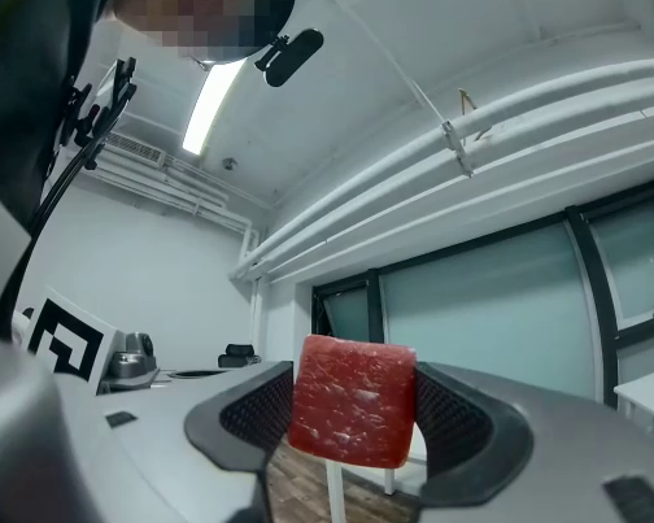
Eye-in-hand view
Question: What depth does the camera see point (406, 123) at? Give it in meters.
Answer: 1.568

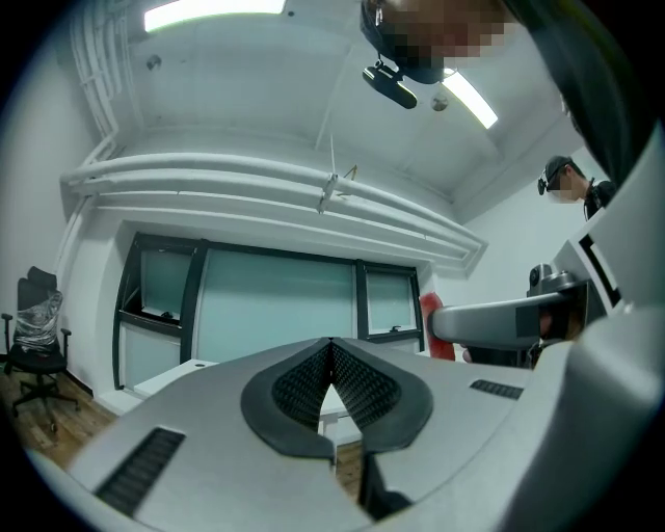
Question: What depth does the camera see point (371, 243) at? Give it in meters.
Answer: 1.598

